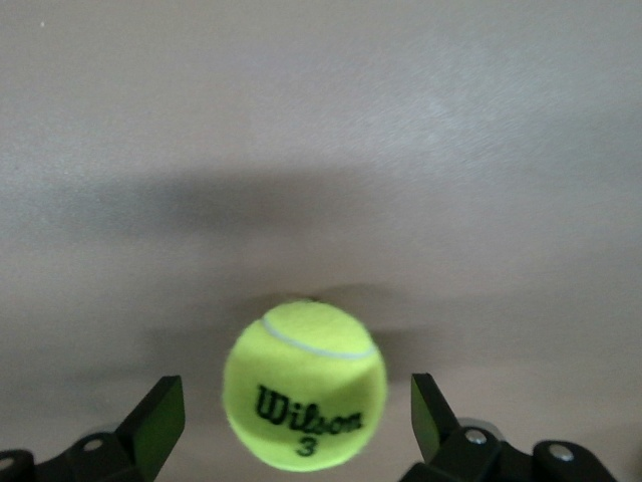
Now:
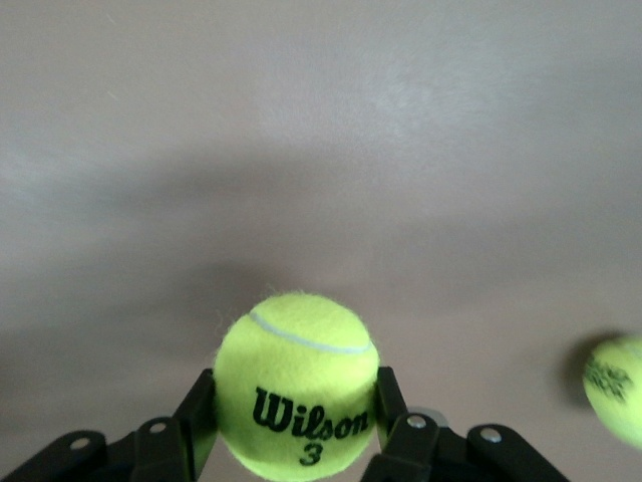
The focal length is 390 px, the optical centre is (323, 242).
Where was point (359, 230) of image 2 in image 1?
[371, 242]
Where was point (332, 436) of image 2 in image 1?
moved
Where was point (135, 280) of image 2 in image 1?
[61, 286]
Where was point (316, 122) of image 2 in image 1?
[321, 85]
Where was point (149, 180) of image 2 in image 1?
[89, 149]
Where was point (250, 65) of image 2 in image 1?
out of view
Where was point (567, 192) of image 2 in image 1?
out of view
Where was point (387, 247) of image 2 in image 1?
[408, 270]
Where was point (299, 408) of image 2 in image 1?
moved
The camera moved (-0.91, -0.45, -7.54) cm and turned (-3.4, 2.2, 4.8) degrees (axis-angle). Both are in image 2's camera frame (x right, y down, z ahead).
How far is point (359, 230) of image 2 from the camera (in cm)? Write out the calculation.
Same point in image 1: (371, 242)
Lens distortion: small
Without the rotation = (371, 242) rotated by (3.4, -2.2, -4.8) degrees = (355, 216)
Disparity in y = 216 - 230 = -14 px
Pixels from centre = 216 - 242 = -26 px
Depth = (focal length · move down - pixels from centre · move ahead) / disparity = (390 · (-0.45) - (-26) · (-7.54)) / (-14) = (-175.5 - 196.04) / (-14) = -371.54 / (-14) = 26.5 cm
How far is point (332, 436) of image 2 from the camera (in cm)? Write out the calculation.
Same point in image 1: it moved, so can't triangulate
Estimated depth ≈ 12.6 cm
